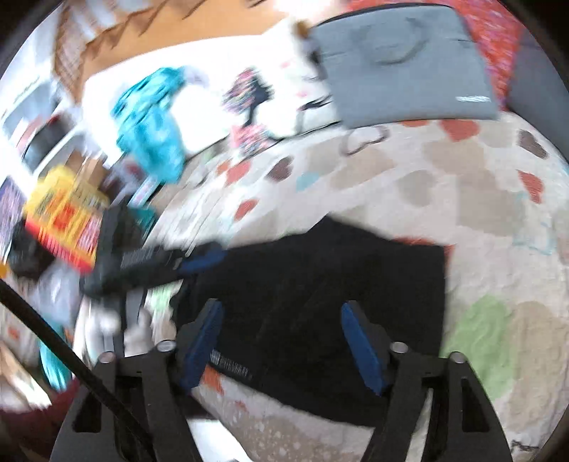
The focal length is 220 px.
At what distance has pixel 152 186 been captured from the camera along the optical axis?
27.64 inches

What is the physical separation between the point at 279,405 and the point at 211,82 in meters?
0.863

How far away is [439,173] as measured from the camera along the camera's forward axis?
0.780 ft

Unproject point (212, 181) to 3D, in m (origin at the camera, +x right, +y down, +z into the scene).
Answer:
(-0.207, -0.189, 0.613)

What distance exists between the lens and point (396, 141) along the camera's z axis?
1.050ft

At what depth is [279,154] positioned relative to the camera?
515 millimetres

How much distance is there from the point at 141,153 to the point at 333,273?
764 mm

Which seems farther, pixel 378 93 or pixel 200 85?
pixel 200 85

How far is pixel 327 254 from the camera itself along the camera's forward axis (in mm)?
249

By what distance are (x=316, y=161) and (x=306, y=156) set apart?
4.1 centimetres

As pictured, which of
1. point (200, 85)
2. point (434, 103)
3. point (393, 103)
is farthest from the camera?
point (200, 85)

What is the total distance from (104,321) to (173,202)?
0.497 meters

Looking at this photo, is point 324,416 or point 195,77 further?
point 195,77

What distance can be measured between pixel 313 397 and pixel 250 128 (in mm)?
584

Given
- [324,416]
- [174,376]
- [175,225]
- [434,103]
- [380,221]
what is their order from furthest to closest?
[175,225] → [434,103] → [380,221] → [324,416] → [174,376]

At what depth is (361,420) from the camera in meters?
0.129

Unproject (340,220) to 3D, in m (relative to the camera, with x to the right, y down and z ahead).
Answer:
(0.078, -0.032, 0.281)

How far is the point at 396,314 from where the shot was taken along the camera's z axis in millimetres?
174

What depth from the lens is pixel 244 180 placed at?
0.533m

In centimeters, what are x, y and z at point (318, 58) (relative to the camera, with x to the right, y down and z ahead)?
(8.4, -42.1, 35.7)

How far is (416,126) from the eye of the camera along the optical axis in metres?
0.315

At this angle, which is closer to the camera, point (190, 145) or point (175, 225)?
point (175, 225)

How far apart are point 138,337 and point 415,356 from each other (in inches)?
9.63
